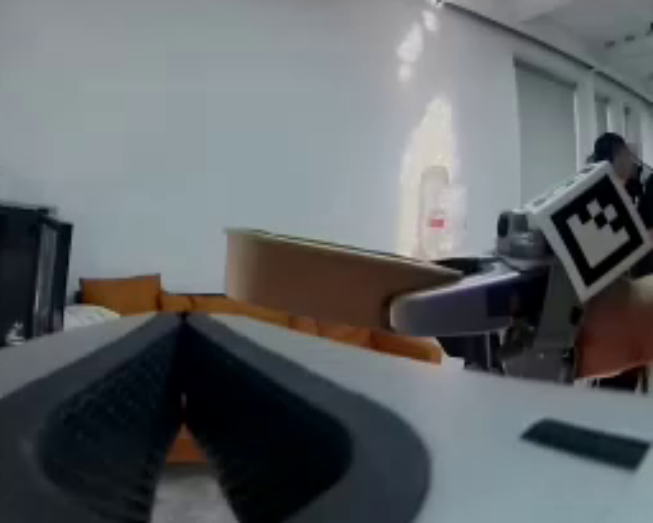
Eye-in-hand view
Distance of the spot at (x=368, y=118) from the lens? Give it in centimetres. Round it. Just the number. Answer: 242
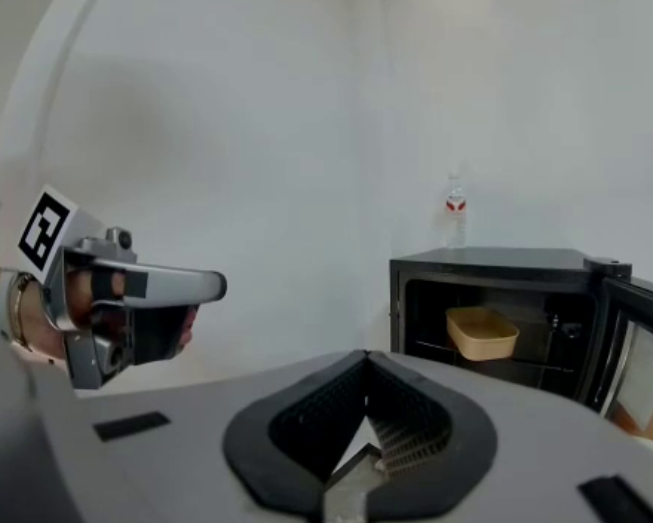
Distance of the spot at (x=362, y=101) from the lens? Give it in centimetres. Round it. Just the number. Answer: 76
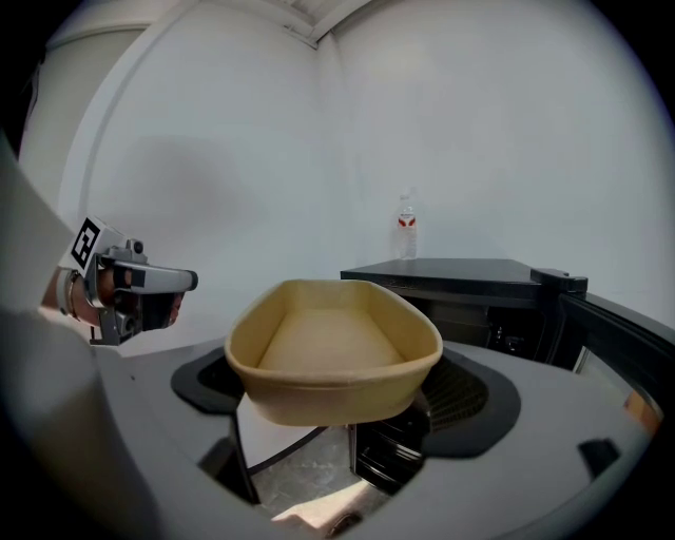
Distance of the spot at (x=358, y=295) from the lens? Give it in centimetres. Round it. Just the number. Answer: 19
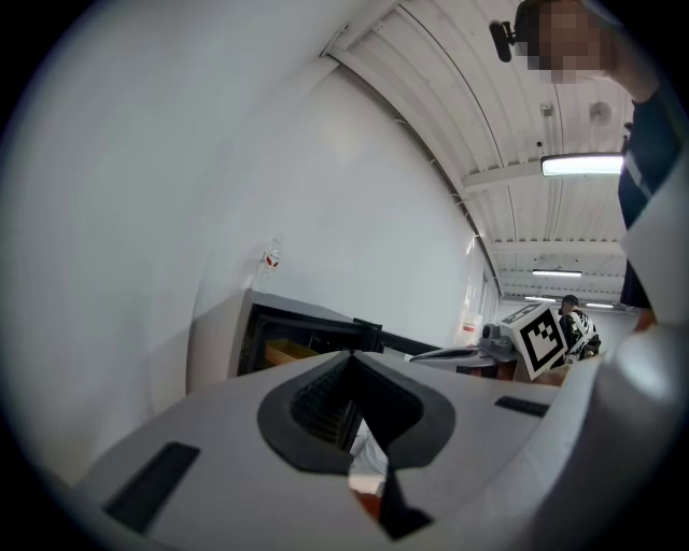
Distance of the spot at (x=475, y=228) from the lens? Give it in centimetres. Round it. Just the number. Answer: 236
